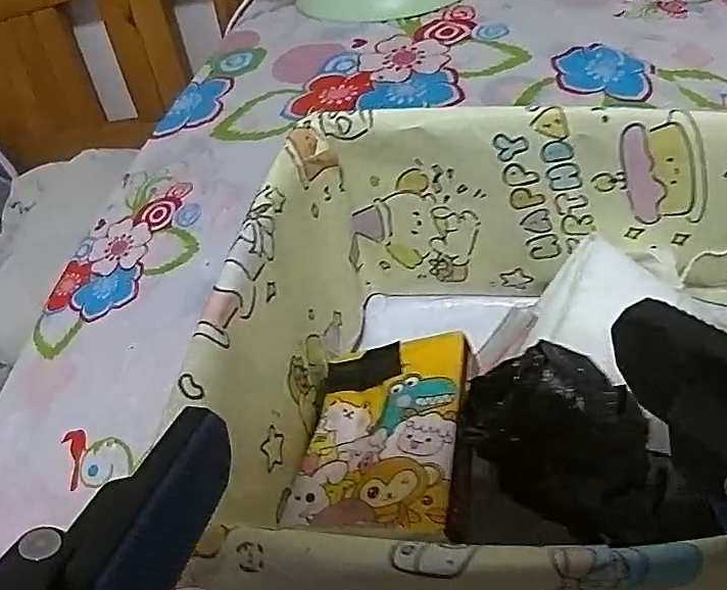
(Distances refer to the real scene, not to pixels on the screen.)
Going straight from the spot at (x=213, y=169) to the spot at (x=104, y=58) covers 513 millimetres.
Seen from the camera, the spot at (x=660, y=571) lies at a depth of 97 millimetres.
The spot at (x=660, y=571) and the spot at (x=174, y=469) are 86 millimetres apart.
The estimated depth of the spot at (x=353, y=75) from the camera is 443 millimetres.
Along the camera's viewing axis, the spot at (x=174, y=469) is 97 millimetres out.
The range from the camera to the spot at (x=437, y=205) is 229 millimetres.
